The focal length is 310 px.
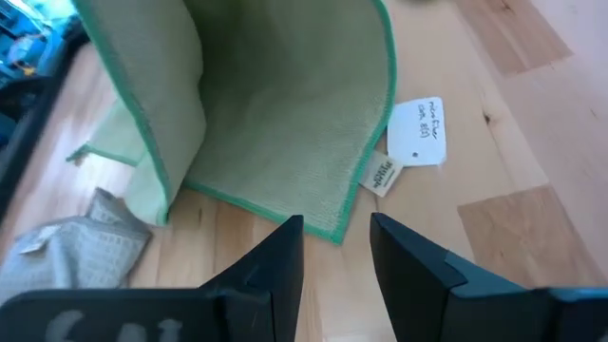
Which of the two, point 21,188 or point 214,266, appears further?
point 21,188

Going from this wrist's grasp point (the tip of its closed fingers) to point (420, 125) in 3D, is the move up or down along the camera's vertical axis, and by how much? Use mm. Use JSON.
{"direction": "up", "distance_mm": 51}

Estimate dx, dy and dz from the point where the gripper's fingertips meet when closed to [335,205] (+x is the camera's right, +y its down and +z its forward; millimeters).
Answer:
(9, 1, 91)

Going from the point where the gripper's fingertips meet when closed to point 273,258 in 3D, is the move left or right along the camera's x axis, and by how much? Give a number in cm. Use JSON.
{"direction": "left", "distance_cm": 1.8}

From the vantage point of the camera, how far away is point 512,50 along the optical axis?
0.198 m

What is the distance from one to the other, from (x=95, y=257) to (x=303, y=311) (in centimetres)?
18.6

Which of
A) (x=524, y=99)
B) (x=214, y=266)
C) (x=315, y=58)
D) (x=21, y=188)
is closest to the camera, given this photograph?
(x=524, y=99)

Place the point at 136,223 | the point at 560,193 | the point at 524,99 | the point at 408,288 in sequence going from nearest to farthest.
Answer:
the point at 408,288 → the point at 560,193 → the point at 524,99 → the point at 136,223

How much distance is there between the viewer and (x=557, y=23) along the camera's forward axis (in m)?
0.193

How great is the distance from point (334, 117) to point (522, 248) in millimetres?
143

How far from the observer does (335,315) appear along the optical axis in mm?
170

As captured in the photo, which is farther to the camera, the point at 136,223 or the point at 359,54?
the point at 136,223

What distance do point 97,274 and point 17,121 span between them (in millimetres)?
421

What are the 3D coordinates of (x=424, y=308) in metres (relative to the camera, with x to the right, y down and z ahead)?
(0.026, 0.029, 0.067)

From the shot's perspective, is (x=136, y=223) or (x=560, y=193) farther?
(x=136, y=223)

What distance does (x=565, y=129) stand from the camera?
0.164m

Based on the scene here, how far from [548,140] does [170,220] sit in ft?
0.880

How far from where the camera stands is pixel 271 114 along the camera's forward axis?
26.5 cm

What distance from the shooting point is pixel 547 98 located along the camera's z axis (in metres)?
0.175

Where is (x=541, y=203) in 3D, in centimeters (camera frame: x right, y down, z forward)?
(11.8, 1.5, 15.3)

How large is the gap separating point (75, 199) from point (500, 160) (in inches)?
15.67

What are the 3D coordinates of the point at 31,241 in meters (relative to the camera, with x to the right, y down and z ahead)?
(-0.275, 0.067, 0.304)

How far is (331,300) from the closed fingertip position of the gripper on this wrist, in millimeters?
84

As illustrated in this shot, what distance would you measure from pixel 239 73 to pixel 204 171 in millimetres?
96

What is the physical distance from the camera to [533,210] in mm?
153

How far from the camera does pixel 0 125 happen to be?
1.543ft

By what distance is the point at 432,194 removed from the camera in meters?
0.178
